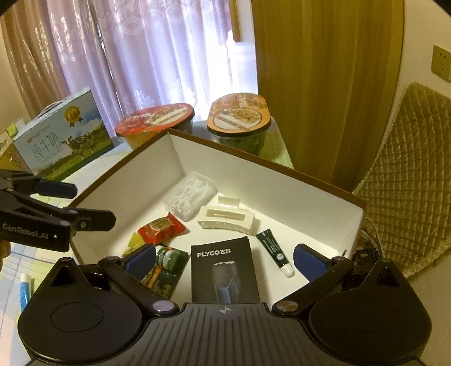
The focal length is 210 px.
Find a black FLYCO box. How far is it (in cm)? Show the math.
Location: (223, 273)
Opposite edges: (191, 279), (254, 269)
Size in pixels = sqrt((254 - 191)^2 + (279 - 269)^2) = 64 px
Actual size: about 7.7 cm
Distance from the camera = focal length * actual size / size in pixels = 210 * 7.7 / 64 = 25.3 cm
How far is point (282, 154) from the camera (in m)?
0.441
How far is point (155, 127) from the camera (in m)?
0.422
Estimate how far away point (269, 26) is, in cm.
38.9
